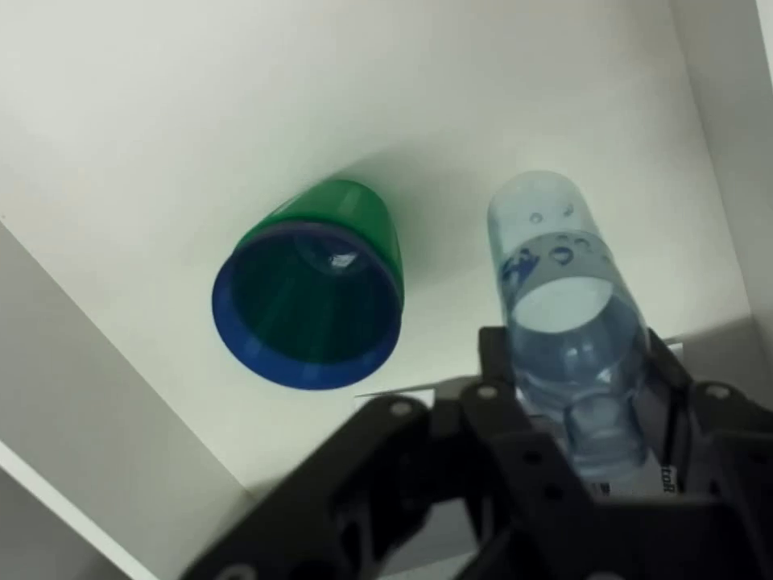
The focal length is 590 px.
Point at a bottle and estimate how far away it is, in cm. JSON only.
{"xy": [575, 325], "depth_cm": 14.7}
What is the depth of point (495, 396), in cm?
12.5
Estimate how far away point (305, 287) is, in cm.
31.4
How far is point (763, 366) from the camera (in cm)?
36.6
